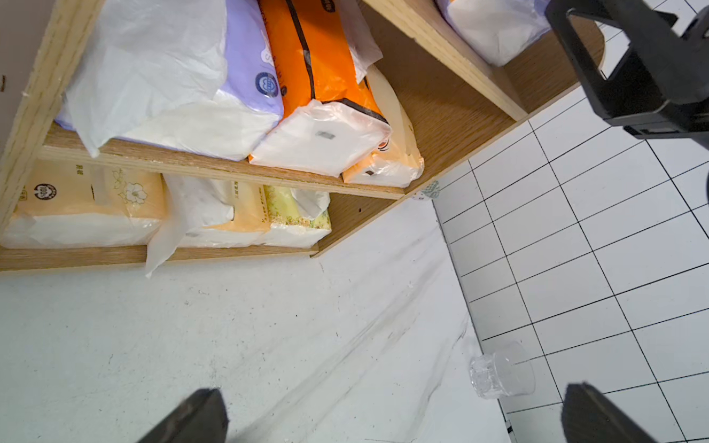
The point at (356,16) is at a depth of 0.289 metres.
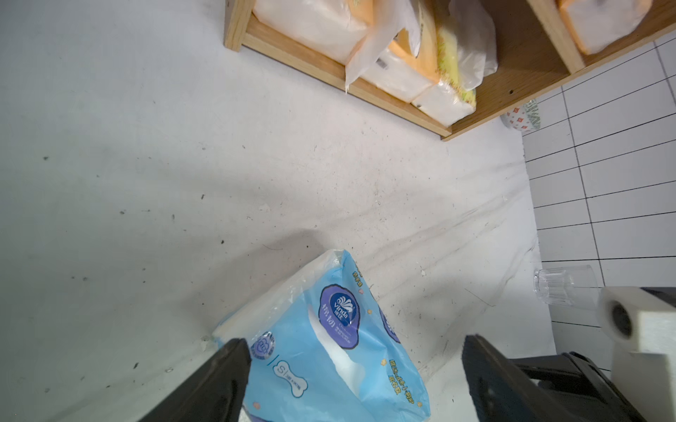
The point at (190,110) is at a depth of 0.167 metres.
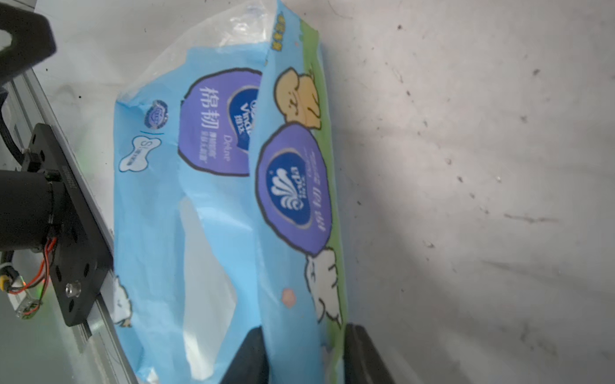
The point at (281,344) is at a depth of 0.079 metres.
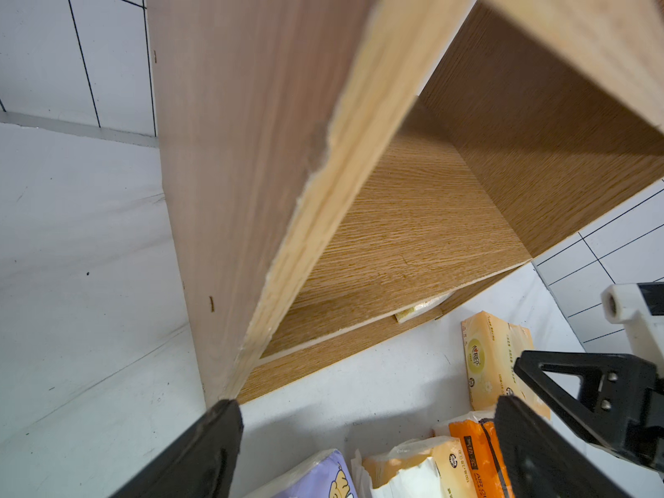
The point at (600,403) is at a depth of 0.189 metres.
